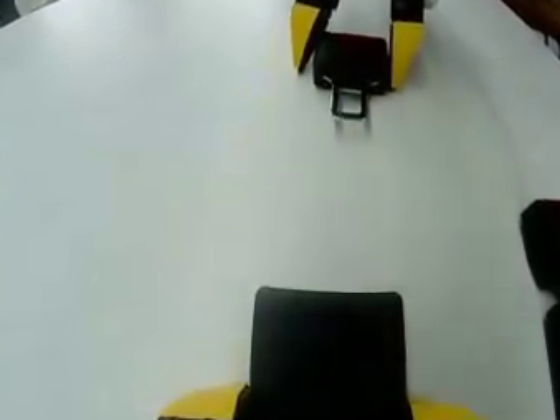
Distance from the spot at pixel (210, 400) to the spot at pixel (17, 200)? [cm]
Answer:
19.7 centimeters.
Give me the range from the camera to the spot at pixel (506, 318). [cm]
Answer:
13.0 centimeters.
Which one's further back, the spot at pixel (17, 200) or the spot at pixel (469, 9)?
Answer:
The spot at pixel (469, 9).
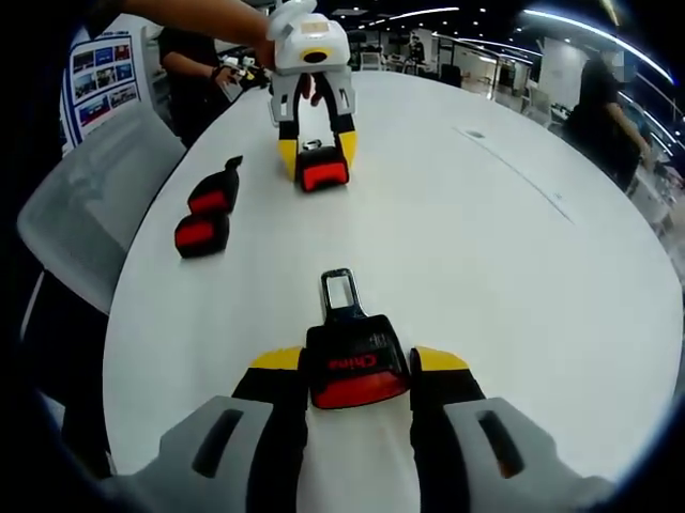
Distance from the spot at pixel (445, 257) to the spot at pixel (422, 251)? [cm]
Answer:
2.2 centimeters.
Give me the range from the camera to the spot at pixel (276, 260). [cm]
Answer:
18.6 centimeters.
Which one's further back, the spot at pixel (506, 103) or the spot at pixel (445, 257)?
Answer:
The spot at pixel (506, 103).
